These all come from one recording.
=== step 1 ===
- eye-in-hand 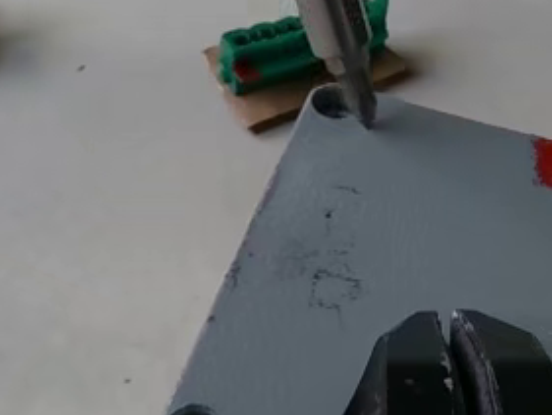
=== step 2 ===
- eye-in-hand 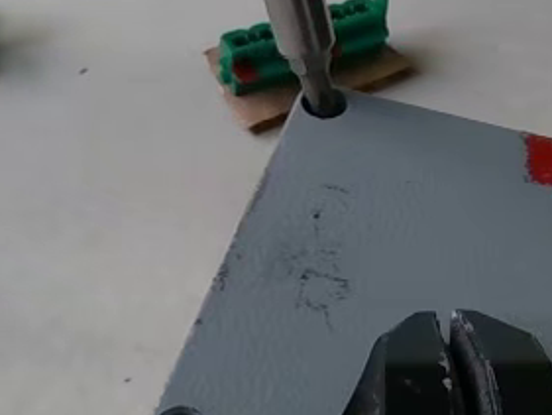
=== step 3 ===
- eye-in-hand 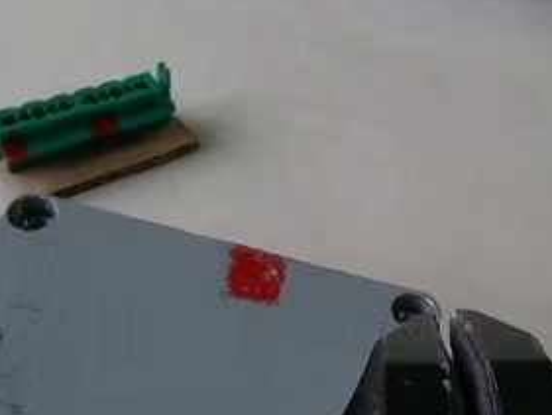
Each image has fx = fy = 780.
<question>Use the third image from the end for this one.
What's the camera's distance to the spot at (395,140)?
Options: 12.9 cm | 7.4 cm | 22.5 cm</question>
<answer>12.9 cm</answer>
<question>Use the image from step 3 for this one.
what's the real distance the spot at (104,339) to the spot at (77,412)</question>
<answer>1.3 cm</answer>
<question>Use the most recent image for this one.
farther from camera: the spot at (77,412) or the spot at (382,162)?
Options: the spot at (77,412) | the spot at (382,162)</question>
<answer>the spot at (382,162)</answer>
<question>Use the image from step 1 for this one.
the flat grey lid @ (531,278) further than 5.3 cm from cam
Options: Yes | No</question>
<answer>Yes</answer>
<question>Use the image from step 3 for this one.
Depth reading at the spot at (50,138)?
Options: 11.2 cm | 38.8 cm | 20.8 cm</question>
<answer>20.8 cm</answer>
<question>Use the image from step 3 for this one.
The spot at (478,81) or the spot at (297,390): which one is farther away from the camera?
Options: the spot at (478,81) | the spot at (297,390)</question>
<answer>the spot at (478,81)</answer>
